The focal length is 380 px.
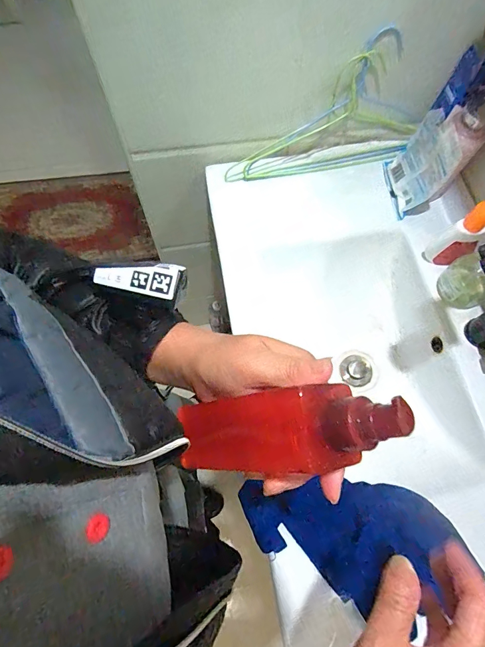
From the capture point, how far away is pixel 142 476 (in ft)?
0.716

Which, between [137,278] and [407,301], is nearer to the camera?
[137,278]

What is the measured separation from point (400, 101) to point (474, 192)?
204 millimetres

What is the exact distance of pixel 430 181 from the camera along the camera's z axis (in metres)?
0.653

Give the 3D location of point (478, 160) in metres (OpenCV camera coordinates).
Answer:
(0.386, -0.267, 0.615)

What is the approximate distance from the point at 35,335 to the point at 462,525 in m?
0.601

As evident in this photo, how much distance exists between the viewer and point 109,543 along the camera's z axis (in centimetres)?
18.8

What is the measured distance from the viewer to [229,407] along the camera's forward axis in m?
0.238

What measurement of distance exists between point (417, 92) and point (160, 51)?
1.431 ft

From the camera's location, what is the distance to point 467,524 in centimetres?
52.7

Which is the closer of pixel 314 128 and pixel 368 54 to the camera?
pixel 368 54

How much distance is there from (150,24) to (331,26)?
0.268 metres

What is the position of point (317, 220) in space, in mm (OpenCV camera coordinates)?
(152, -209, 765)

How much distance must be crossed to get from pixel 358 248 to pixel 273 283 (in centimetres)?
18.4

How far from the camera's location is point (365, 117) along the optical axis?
67.7cm

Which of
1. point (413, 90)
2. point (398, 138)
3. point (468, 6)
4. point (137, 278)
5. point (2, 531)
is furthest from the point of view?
point (398, 138)

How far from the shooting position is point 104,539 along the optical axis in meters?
0.187

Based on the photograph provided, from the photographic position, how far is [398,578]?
0.242m

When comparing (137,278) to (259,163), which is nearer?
(137,278)

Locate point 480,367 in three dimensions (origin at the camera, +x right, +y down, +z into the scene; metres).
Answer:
(0.378, 0.069, 0.597)

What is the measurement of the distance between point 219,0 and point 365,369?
639 mm

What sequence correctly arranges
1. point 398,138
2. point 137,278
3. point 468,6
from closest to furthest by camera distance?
1. point 137,278
2. point 468,6
3. point 398,138

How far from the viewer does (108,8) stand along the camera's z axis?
0.535m
